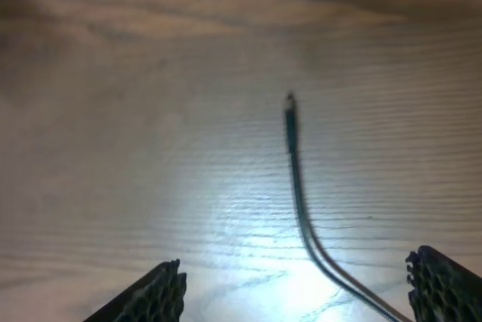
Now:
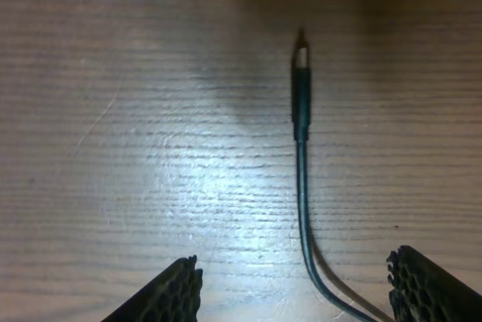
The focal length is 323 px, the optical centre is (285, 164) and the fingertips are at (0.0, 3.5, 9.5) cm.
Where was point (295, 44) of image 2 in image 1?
[286, 97]
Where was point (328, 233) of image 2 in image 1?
[320, 223]
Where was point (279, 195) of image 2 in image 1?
[284, 194]
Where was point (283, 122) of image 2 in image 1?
[284, 145]
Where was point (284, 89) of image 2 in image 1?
[283, 124]
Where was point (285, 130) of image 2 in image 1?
[285, 149]
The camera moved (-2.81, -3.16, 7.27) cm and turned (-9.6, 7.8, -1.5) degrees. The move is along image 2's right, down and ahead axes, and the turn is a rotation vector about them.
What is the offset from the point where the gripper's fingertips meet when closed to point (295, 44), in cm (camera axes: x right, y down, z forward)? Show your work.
Same point in image 1: (286, 97)
Lens distortion: small
With the camera's turn undone = (286, 97) rotated by (9.6, -7.8, 1.5) degrees = (243, 36)
Shift in x = 243 - 295 = -52 px
Pixels from centre = 243 - 285 = -42 px
Depth = (focal length * move right - pixels from centre * move ahead) / shift = (323 * (-2.81) - (-42) * 7.27) / (-52) = (-907.63 - (-305.34)) / (-52) = -602.29 / (-52) = 11.6 cm
Right of the camera = (x - centre x) * depth / focal length = (295 - 285) * 11.6 / 323 = 0.4 cm
Down from the camera = (y - centre y) * depth / focal length = (44 - 164) * 11.6 / 323 = -4.3 cm
From the fingertips = (right, down, depth) - fingertips = (0.4, -4.3, 11.6) - (0.0, 3.5, 9.5) = (0.4, -7.8, 2.1) cm
Between the fingers? no
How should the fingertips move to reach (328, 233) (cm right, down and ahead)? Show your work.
Same point in image 1: (320, 223)
Lens distortion: small
With the camera's turn undone = (320, 223) rotated by (9.6, -7.8, 1.5) degrees = (275, 168)
Shift in y = 168 - 233 = -65 px
Pixels from centre = 168 - 164 = 4 px
Depth = (focal length * move down - pixels from centre * move ahead) / shift = (323 * (-3.16) - 4 * 7.27) / (-65) = (-1020.68 - 29.08) / (-65) = -1049.76 / (-65) = 16.2 cm
Right of the camera = (x - centre x) * depth / focal length = (328 - 285) * 16.2 / 323 = 2.2 cm
Down from the camera = (y - centre y) * depth / focal length = (233 - 164) * 16.2 / 323 = 3.5 cm
From the fingertips = (right, down, depth) - fingertips = (2.2, 3.5, 16.2) - (0.0, 3.5, 9.5) = (2.2, 0.0, 6.7) cm
Between the fingers? no
